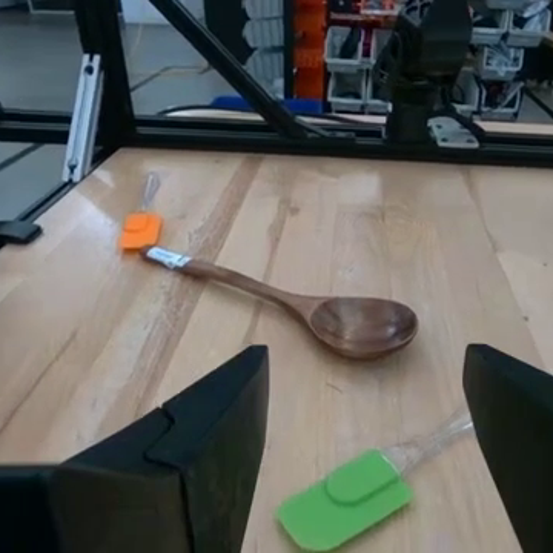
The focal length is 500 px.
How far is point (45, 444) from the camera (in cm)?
25.2
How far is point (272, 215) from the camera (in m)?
0.47
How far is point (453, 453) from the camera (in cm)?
25.5
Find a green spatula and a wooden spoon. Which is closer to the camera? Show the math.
Green spatula: at (364, 492), depth ≈ 22.8 cm
Wooden spoon: at (364, 327), depth ≈ 31.4 cm
Compare the depths: 22.8 < 31.4
Closer: green spatula
